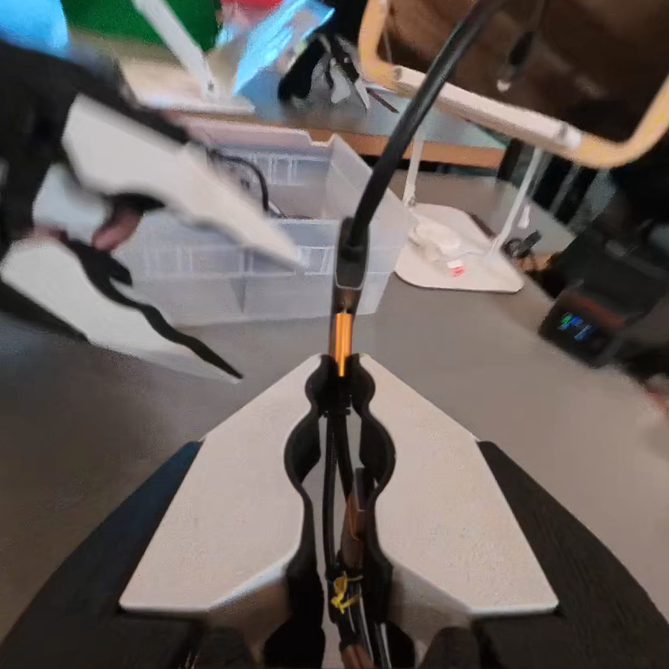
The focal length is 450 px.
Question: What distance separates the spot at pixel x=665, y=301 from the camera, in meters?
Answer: 0.505 meters

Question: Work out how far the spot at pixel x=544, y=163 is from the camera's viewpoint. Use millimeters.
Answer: 2423 millimeters

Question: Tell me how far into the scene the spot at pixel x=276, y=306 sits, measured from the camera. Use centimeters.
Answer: 41.4 centimeters

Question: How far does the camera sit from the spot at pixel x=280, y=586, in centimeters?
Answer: 6.4 centimeters

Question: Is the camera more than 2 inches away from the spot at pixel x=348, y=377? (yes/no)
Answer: yes

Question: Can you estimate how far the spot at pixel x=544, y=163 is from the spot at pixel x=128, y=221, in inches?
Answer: 102.8 inches

